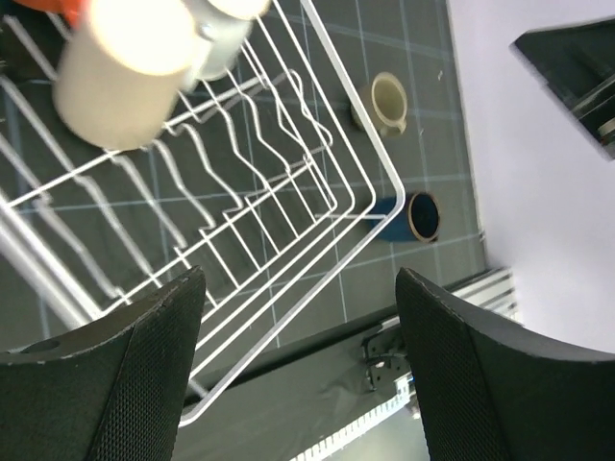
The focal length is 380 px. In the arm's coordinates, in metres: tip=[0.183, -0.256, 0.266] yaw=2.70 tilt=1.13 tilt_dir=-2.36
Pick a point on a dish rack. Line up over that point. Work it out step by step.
Dish rack: at (80, 290)
Where the gripper would land: (142, 281)
Gap right in the picture ≈ -0.050 m
Gap up in the picture ≈ -0.008 m
Picture right, in the arm's axes = (cos(yaw), sin(yaw)) = (cos(2.70), sin(2.70)) = (-0.904, 0.427)
Picture up, in the arm's axes = (-sin(yaw), cos(yaw)) = (-0.427, -0.904)
Move = gap right * picture right + gap up * picture up = -0.050 * (-0.904, 0.427) + (-0.008) * (-0.427, -0.904) = (0.049, -0.014) m
Target = tip + move = (0.183, -0.256) + (0.049, -0.014) = (0.232, -0.270) m
Length of the move = sqrt(0.049^2 + (-0.014)^2) = 0.051 m
Lined up to begin with (within 0.02 m)? 0.051 >= 0.02, so no
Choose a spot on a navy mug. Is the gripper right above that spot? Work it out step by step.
Navy mug: at (417, 225)
Where the gripper would land: (142, 281)
Gap right in the picture ≈ 0.335 m
Gap up in the picture ≈ 0.079 m
Picture right, in the arm's axes = (cos(yaw), sin(yaw)) = (cos(2.70), sin(2.70)) = (-0.904, 0.427)
Picture up, in the arm's axes = (-sin(yaw), cos(yaw)) = (-0.427, -0.904)
Move = gap right * picture right + gap up * picture up = 0.335 * (-0.904, 0.427) + 0.079 * (-0.427, -0.904) = (-0.337, 0.072) m
Target = tip + move = (0.183, -0.256) + (-0.337, 0.072) = (-0.154, -0.184) m
Length of the move = sqrt((-0.337)^2 + 0.072^2) = 0.345 m
Lined up (within 0.02 m)? 0.345 >= 0.02, so no
